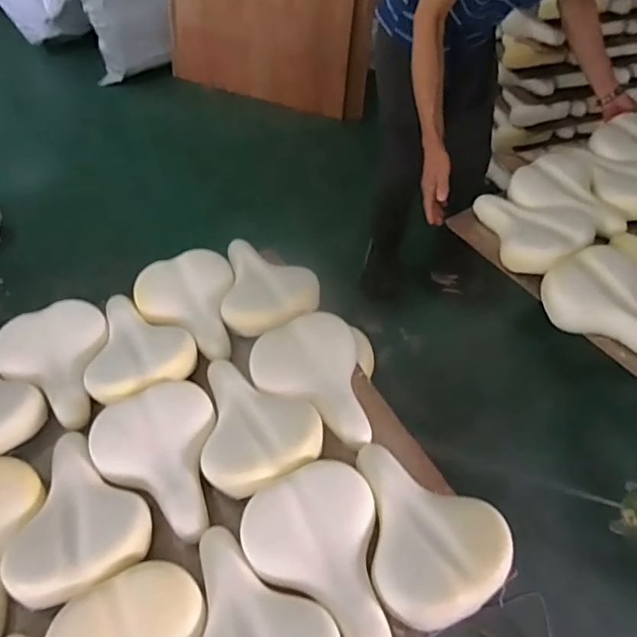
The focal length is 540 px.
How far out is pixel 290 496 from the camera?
2.454 feet

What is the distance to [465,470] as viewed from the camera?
1.33m

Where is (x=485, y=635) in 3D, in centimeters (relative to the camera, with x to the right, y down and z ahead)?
(36.8, 69.8, 119.9)

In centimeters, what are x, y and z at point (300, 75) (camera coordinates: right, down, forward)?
(-8.6, -115.9, 259.1)

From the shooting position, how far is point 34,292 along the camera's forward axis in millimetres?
2012

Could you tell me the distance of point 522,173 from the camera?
1198 millimetres

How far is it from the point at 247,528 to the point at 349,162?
224.3 cm

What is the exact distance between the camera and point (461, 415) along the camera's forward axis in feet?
4.57

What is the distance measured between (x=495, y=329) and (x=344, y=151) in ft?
4.44

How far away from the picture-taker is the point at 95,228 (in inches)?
94.01

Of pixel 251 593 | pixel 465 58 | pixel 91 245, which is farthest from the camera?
pixel 91 245

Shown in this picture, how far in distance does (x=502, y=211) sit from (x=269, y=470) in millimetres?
724

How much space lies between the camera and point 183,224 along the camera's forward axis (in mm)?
2721

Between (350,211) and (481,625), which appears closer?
(481,625)

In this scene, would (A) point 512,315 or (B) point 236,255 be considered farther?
(A) point 512,315

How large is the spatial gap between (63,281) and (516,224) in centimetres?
172.8

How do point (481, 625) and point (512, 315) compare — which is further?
point (512, 315)

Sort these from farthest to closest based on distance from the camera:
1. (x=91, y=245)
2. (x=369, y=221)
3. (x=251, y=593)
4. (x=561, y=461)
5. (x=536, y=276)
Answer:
(x=91, y=245), (x=369, y=221), (x=561, y=461), (x=536, y=276), (x=251, y=593)

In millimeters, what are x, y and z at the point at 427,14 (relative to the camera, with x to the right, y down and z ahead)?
(219, -612, 1096)

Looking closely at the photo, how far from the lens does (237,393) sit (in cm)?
88.1

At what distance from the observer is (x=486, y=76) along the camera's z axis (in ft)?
4.57

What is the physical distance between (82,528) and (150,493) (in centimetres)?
9.7

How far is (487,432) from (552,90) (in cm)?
111.3
